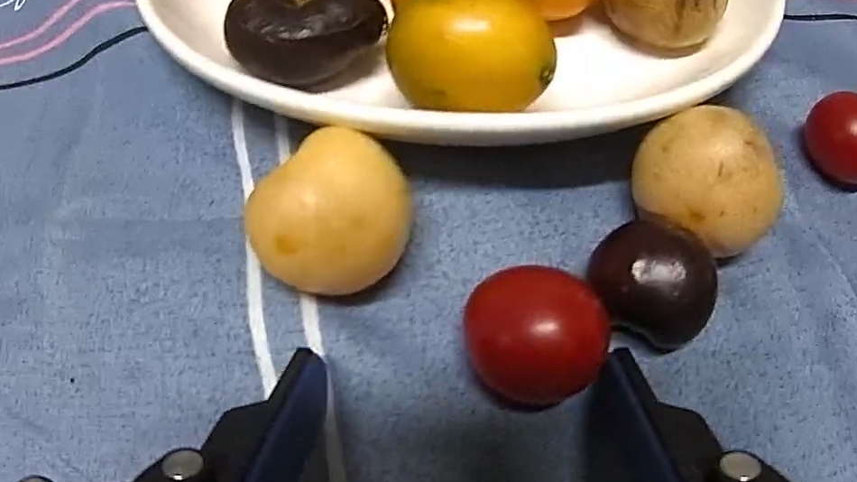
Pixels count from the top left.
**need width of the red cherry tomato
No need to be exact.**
About 3 cm

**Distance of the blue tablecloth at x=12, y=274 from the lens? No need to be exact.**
About 13 cm

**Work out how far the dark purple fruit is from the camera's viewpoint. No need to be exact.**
About 12 cm

